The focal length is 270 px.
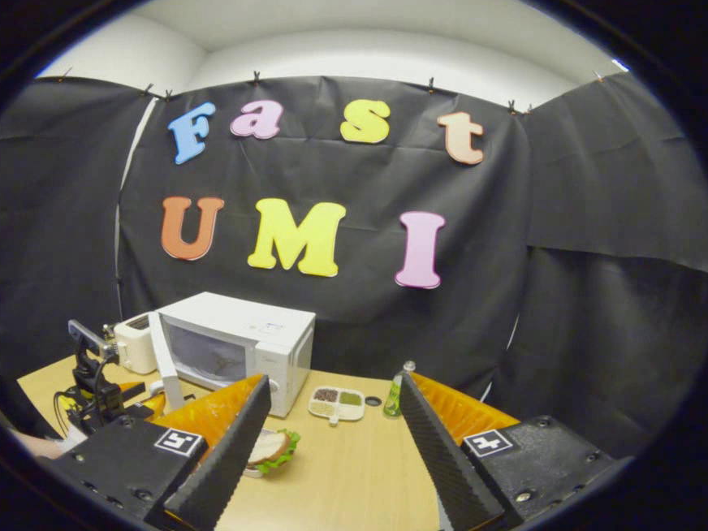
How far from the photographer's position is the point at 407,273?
924 mm

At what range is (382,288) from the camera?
3.058 ft

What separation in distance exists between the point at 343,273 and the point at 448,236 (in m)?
0.41

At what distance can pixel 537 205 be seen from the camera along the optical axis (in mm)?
800

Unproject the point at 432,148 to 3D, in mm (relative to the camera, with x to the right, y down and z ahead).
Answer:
(309, -508, 881)

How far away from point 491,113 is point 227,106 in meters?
1.18

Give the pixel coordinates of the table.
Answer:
(342, 483)

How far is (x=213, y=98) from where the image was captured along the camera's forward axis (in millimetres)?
856

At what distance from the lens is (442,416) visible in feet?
0.31

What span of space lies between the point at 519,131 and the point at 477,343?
1.05 m

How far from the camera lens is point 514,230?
34.07 inches

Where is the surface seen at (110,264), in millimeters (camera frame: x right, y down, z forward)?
(-1022, -24, 737)

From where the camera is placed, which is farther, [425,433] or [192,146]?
[192,146]

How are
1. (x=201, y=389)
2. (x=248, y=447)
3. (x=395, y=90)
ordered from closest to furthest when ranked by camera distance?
(x=248, y=447) < (x=201, y=389) < (x=395, y=90)

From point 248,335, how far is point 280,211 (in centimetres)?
59.1

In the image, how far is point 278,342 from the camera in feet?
1.81

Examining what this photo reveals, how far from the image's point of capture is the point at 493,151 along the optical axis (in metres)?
0.84

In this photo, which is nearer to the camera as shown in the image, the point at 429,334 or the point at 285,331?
the point at 285,331
